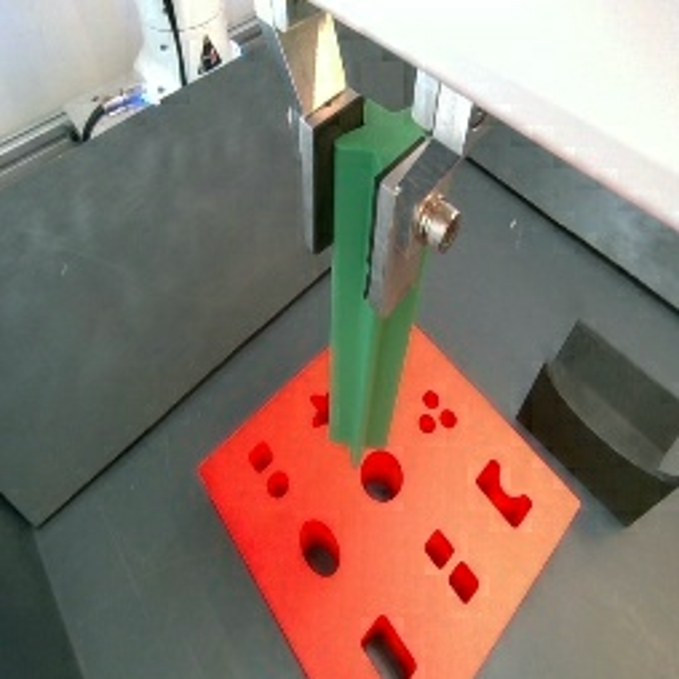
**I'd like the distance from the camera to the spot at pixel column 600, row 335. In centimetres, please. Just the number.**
48.8

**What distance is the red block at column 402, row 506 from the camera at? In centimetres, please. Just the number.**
34.3

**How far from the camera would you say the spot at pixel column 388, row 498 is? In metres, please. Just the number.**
0.389

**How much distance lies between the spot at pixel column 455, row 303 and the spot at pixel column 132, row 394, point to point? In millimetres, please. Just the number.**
368

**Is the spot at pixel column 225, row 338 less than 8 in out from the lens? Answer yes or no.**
no

